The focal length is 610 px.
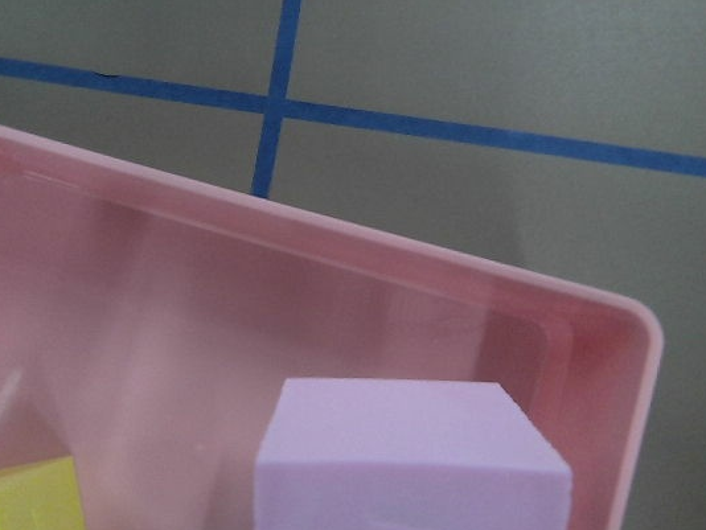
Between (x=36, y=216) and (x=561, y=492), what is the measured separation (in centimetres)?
30.4

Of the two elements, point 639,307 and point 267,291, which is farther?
point 267,291

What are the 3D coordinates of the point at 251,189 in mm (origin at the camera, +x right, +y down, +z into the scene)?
(-53, -40, 321)

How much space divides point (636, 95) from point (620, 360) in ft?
0.520

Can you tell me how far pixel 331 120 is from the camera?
1.053ft

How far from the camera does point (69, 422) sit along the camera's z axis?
1.029 feet

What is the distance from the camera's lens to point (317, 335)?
0.310m

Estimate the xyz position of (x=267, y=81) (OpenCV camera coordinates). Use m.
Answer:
(-0.046, -0.098, 0.325)

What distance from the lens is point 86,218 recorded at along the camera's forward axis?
0.322 meters

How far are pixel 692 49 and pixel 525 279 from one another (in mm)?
195

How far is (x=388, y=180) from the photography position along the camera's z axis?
0.316 m

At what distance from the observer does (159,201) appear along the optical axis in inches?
10.90

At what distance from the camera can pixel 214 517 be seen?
30.5cm

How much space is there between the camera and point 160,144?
32.6cm

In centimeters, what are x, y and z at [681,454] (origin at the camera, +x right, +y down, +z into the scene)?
(15.9, 9.1, 29.7)

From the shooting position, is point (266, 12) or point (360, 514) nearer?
point (360, 514)

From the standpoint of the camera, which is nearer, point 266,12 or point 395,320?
point 395,320

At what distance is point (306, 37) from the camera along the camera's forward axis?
0.325 meters

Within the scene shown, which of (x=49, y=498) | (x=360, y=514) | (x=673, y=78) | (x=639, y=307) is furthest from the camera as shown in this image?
(x=673, y=78)

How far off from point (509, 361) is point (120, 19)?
27.6cm

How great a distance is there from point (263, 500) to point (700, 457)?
26.2 centimetres

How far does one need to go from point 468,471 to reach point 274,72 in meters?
0.262

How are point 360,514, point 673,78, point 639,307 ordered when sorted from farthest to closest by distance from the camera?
point 673,78, point 639,307, point 360,514
